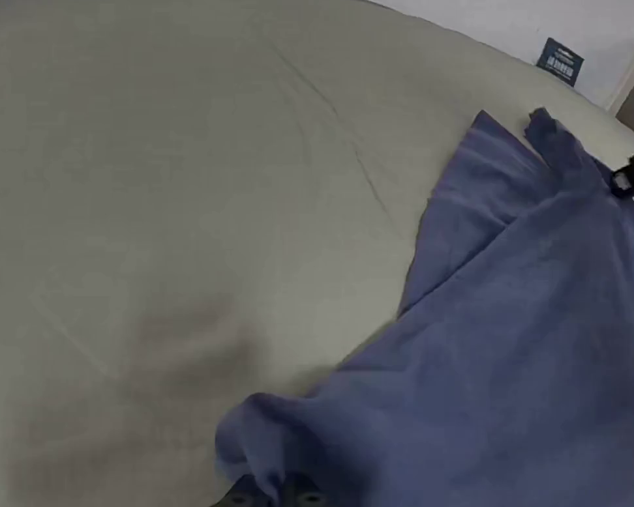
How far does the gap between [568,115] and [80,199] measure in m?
0.812

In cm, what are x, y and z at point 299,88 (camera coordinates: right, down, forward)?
(-1.2, -14.5, 30.9)

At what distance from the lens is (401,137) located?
0.952ft

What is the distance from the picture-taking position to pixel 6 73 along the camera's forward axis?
0.868 feet

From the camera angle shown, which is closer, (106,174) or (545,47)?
(106,174)

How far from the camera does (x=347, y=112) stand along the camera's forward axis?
297mm

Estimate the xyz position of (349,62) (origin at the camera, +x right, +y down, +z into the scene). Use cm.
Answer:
(4.0, -21.9, 39.3)

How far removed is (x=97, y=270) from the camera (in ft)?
0.494

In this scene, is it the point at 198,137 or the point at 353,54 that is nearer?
the point at 198,137

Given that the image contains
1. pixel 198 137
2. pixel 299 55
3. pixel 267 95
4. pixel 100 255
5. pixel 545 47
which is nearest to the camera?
pixel 100 255

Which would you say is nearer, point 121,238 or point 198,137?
point 121,238

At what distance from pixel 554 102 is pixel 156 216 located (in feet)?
2.662

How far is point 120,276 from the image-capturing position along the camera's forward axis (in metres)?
0.152

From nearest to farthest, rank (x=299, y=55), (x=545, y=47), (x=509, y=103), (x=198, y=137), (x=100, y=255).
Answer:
(x=100, y=255) < (x=198, y=137) < (x=299, y=55) < (x=509, y=103) < (x=545, y=47)

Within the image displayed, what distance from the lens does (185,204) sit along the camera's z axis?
18.7 centimetres

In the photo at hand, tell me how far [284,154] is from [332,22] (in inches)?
17.40

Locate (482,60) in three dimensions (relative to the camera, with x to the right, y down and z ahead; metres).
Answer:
(0.348, -0.416, 0.679)

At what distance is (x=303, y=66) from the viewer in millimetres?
350

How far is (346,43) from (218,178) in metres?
0.359

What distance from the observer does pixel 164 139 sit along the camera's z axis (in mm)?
220

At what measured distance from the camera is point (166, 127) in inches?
9.03

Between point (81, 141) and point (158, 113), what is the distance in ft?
0.191

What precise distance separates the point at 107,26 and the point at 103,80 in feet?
0.667
